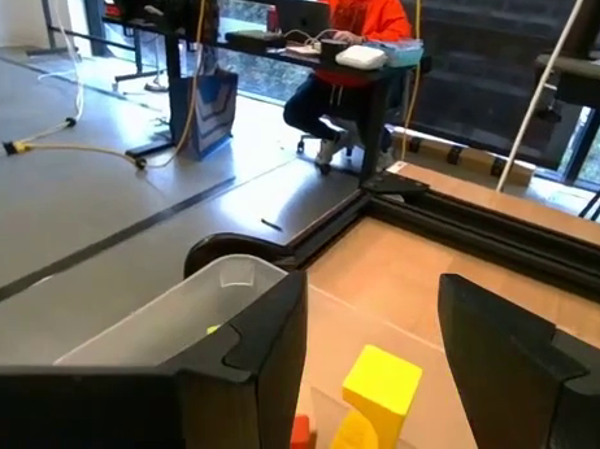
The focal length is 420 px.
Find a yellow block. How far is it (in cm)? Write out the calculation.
Position in the image: (382, 378)
Endpoints: (342, 393), (406, 416)
Apparent size = √((406 - 342)² + (416 - 393)²) = 68 px
Actual size ≈ 2.9 cm
Depth = focal length · actual size / apparent size = 420 · 2.9 / 68 = 17.9 cm
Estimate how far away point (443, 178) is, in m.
0.565
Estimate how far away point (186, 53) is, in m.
2.573
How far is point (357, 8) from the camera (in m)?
2.085
